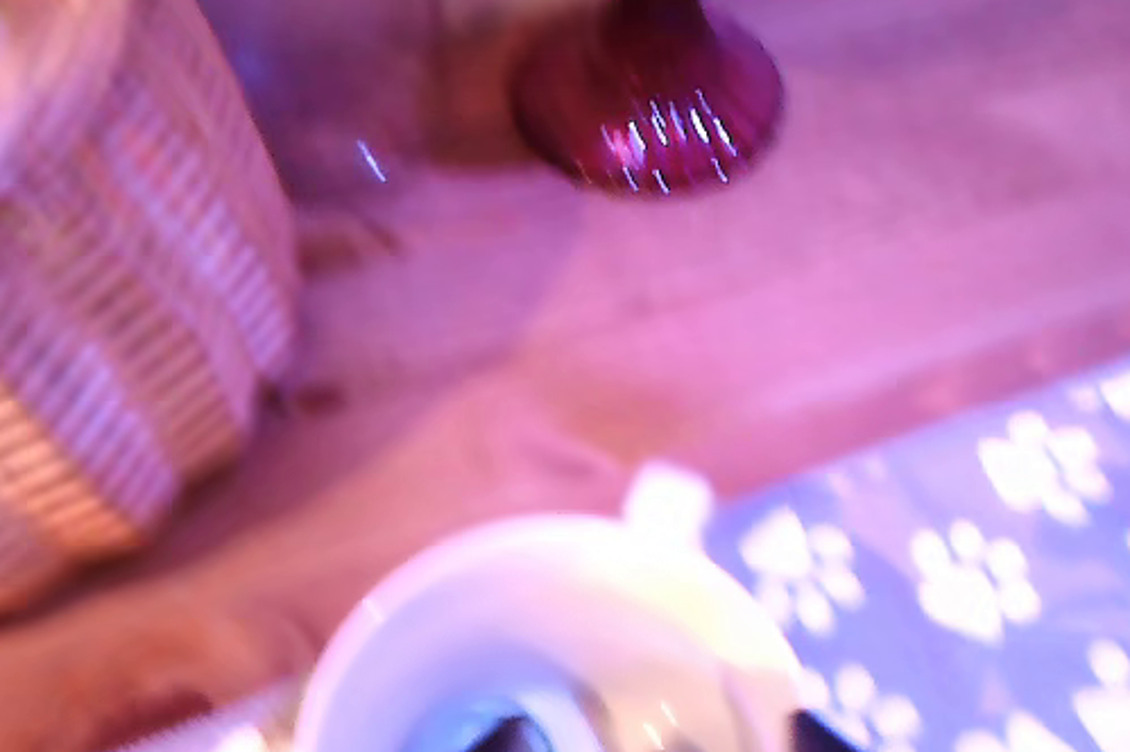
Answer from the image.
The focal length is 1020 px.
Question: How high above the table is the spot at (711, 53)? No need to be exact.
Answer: Approx. 20 mm.

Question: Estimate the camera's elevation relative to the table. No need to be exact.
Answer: Approx. 239 mm.

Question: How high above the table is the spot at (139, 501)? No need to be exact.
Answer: Approx. 39 mm.

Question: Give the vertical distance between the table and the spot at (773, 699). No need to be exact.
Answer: Approx. 75 mm.

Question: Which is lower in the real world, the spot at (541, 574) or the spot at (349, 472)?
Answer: The spot at (349, 472).

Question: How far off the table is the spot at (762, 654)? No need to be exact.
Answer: Approx. 78 mm.

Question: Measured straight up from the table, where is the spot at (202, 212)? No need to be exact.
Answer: Approx. 79 mm.

